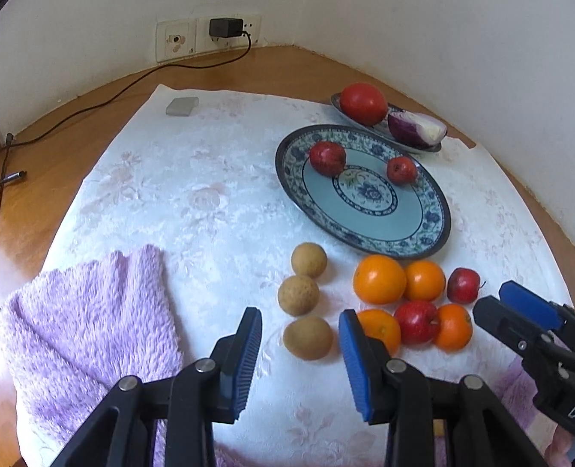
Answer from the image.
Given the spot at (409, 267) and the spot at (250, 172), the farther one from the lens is the spot at (250, 172).
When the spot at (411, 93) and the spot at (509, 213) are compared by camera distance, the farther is the spot at (411, 93).
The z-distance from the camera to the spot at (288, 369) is 13.4cm.
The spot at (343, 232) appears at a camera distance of 19.4cm.
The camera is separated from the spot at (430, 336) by 13.8cm.
